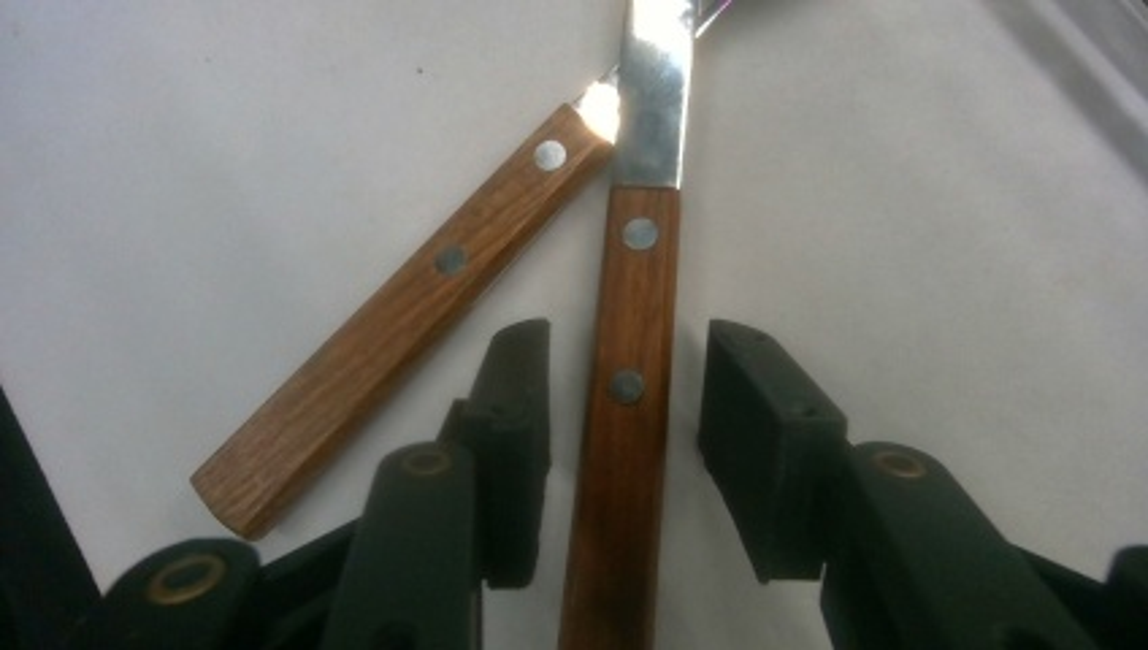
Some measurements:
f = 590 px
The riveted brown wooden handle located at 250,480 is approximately 0.5 inches in width.
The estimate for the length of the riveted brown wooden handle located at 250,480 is 3.8 inches.
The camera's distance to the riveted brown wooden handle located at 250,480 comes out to 4.1 inches.
